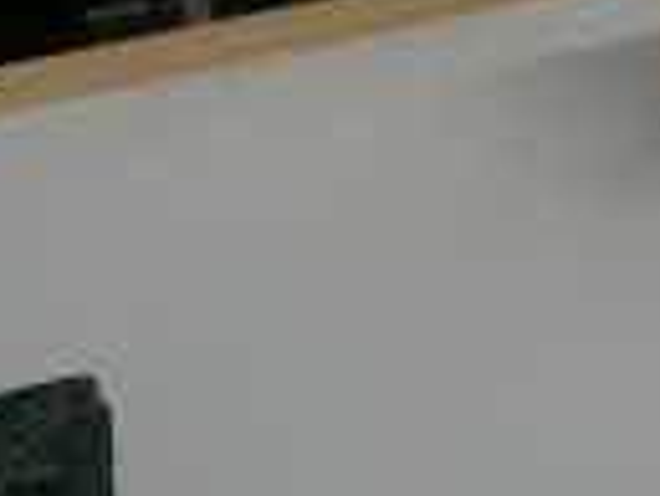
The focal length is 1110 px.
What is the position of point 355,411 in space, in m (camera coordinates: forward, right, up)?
(0.262, 0.006, -0.038)

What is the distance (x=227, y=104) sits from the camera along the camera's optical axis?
1.352 ft

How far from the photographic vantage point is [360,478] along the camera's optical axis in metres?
0.243

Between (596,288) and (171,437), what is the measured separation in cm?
11.3

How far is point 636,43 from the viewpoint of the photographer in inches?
16.42

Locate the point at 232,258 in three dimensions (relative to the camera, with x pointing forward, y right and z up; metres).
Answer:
(0.325, -0.026, -0.004)

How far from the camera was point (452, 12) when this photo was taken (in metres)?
0.507

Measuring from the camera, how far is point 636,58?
0.406 m

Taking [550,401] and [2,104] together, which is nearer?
[550,401]

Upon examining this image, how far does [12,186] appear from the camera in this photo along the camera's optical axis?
379mm

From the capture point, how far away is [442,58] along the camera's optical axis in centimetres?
42.5

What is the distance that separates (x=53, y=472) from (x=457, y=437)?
0.175 metres

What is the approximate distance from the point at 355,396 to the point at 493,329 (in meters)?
0.040

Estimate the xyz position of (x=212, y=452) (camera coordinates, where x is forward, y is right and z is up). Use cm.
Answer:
(25.7, -2.6, -4.6)

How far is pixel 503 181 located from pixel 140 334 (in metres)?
0.117

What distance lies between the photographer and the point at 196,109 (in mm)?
412

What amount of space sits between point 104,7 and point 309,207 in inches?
61.37

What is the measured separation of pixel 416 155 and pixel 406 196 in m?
0.026

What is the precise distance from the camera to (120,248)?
33.8 centimetres
